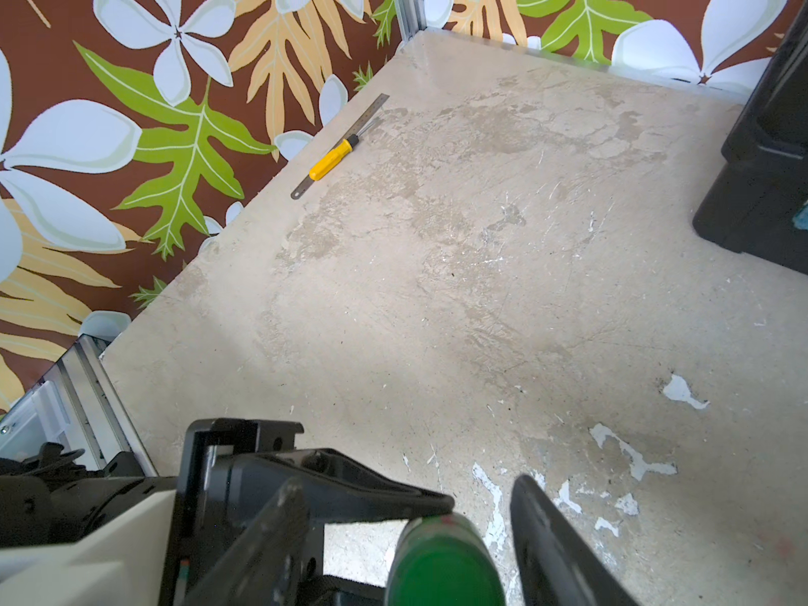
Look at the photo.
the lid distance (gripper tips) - 0.019 metres
